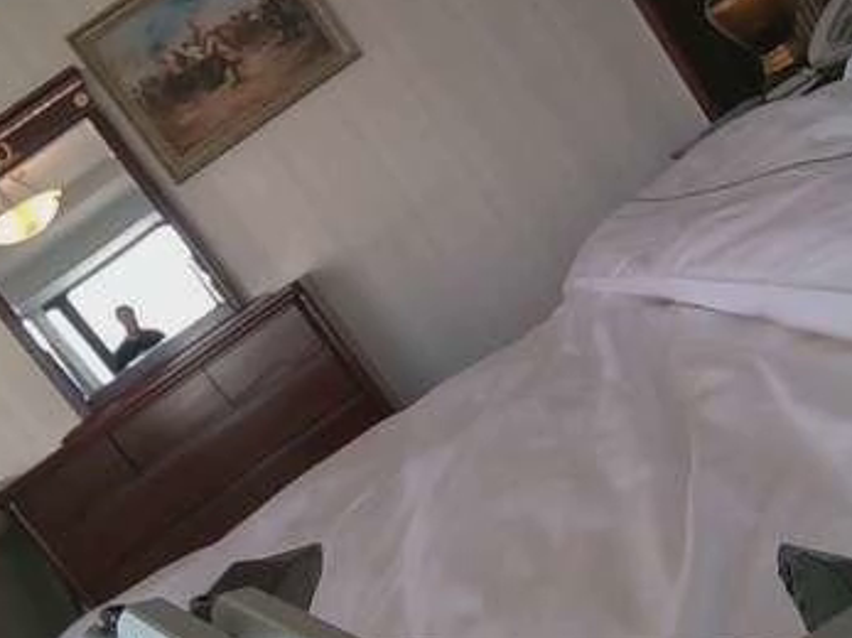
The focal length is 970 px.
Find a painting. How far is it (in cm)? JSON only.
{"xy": [232, 35], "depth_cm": 334.5}
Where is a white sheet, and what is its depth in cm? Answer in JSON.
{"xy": [602, 484], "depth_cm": 76.1}
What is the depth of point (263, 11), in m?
3.353
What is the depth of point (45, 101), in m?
3.216
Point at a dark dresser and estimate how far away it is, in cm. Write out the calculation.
Location: (249, 408)
Endpoints: (48, 553), (342, 339)
Apparent size = sqrt((342 - 48)^2 + (553 - 339)^2) = 364 px
Real size: about 113.2 cm
Distance = focal length * real size / apparent size = 970 * 113.2 / 364 = 301.7 cm
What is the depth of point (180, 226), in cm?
337.1
